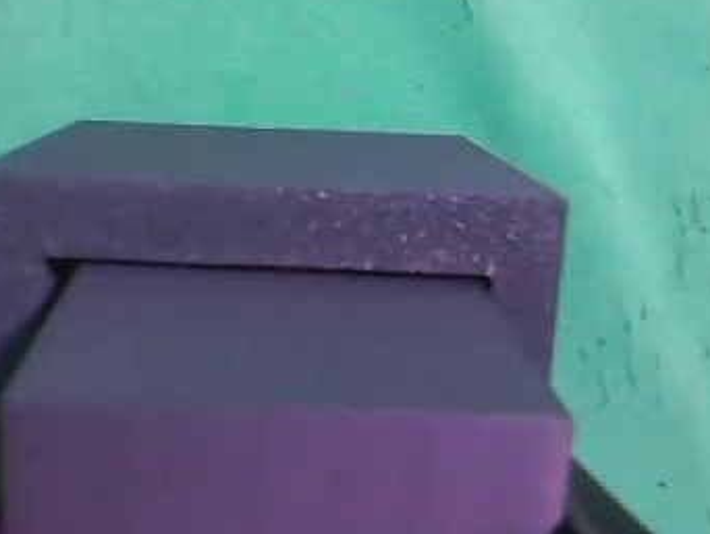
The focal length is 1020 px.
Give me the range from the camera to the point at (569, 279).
~22.8 cm

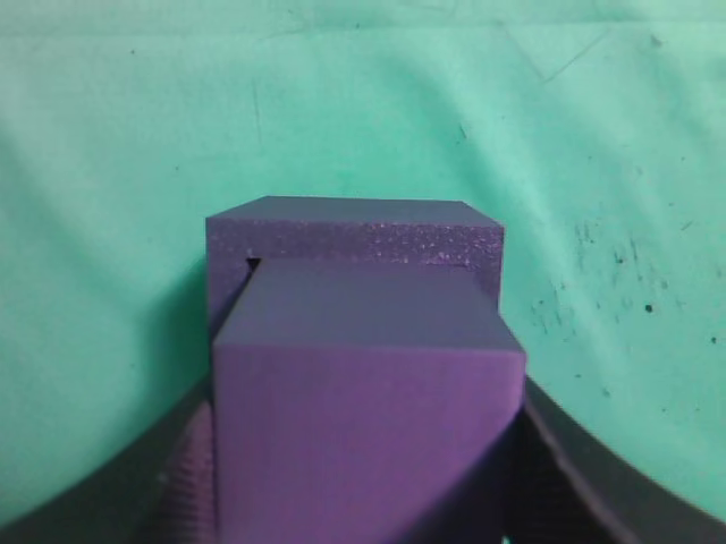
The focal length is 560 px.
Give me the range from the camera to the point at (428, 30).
~22.5 cm

